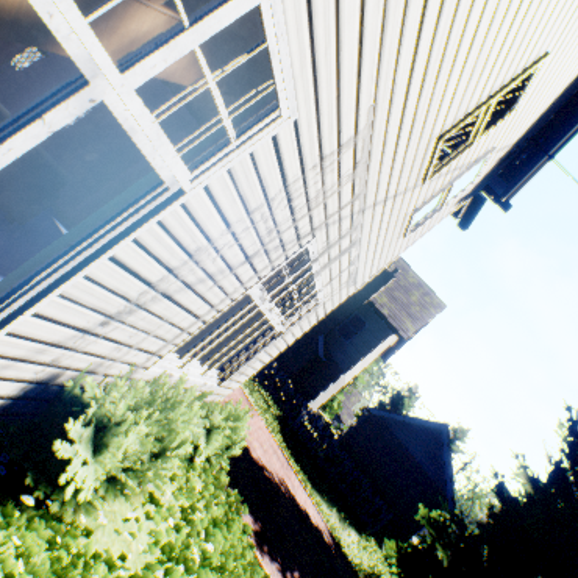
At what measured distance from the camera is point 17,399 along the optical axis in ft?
11.5

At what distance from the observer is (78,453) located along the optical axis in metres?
3.51

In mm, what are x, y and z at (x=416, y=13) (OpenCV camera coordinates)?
(755, -1642, 2811)

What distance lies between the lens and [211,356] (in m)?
7.31

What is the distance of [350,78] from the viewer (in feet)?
9.63

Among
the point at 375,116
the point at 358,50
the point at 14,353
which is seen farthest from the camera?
the point at 375,116

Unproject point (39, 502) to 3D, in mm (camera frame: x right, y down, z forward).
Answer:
(-1693, 1426, 3577)

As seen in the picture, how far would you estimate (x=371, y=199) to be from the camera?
5158mm

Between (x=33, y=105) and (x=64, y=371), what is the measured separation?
884 centimetres

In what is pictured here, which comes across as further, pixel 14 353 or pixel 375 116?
pixel 375 116

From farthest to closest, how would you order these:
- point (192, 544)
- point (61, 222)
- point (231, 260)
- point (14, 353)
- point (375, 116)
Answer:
point (61, 222) > point (192, 544) > point (231, 260) > point (375, 116) > point (14, 353)

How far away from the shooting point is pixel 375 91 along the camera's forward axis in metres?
3.28

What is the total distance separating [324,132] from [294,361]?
23.1 meters

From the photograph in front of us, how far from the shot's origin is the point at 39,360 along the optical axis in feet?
10.7

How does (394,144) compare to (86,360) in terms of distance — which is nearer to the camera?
(86,360)

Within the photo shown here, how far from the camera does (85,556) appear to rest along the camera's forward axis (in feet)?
11.6

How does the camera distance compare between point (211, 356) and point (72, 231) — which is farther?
point (72, 231)

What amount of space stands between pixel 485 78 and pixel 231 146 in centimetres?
301

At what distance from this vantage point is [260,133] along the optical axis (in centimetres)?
276

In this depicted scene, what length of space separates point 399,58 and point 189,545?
474 cm

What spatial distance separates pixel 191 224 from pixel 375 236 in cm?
395

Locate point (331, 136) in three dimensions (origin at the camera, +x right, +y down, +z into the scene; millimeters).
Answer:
(300, -1077, 3399)

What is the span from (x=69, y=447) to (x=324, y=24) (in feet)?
9.96
